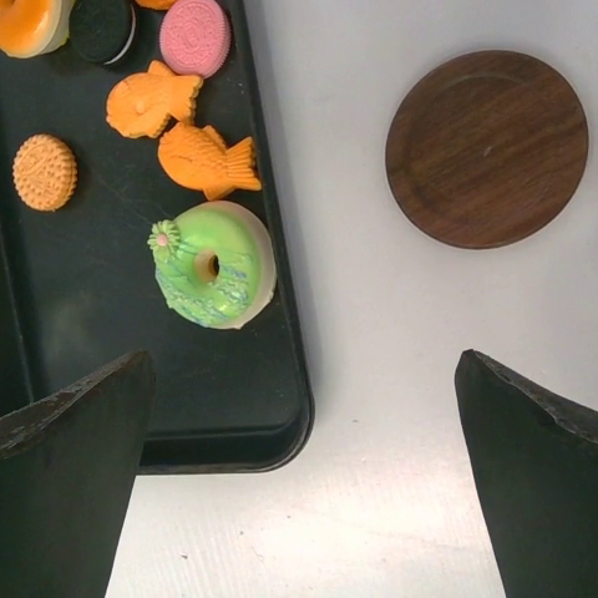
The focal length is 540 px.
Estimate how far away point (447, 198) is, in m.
0.252
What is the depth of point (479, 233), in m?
0.248
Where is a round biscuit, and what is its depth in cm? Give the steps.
Pixel: (45, 172)
Opposite edges: (45, 133), (45, 211)
Span in the image = 211 - 133 = 78 px
Physical span ≈ 4.8 cm
Depth = focal length · physical span / span in the image = 540 · 4.8 / 78 = 33.2 cm
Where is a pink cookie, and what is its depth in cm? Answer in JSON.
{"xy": [194, 35], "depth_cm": 29.1}
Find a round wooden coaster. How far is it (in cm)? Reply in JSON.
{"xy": [487, 147], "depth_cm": 24.3}
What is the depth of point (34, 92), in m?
0.351
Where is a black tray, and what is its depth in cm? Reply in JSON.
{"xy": [90, 324], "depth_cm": 35.2}
